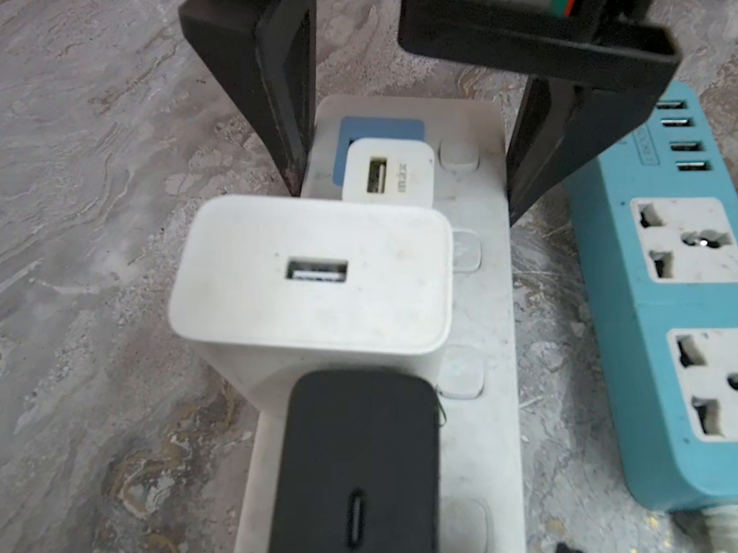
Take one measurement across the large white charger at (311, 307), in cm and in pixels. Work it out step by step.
Actual span: about 5.3 cm
Edge pixels: (170, 300), (451, 315)
Span in the image = sqrt((451 - 170)^2 + (315 - 300)^2) = 281 px
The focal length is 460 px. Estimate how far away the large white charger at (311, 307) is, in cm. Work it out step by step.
Distance from the camera = focal length * actual span / span in the image = 460 * 5.3 / 281 = 8.7 cm
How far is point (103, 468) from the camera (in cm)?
15.8
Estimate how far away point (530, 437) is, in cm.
16.2
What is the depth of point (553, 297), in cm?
18.6
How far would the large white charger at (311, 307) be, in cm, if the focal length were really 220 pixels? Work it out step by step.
Distance from the camera = focal length * actual span / span in the image = 220 * 5.3 / 281 = 4.1 cm
